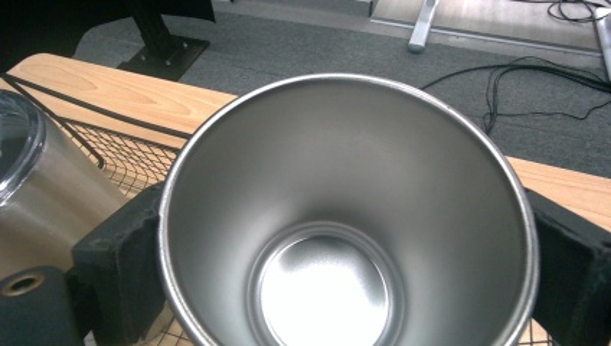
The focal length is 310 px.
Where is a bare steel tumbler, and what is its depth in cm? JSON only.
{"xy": [346, 216], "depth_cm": 11.0}
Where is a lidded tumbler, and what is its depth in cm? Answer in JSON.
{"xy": [33, 188], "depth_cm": 11.9}
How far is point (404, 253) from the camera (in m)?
0.10
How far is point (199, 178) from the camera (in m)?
0.08
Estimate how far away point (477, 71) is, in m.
1.31
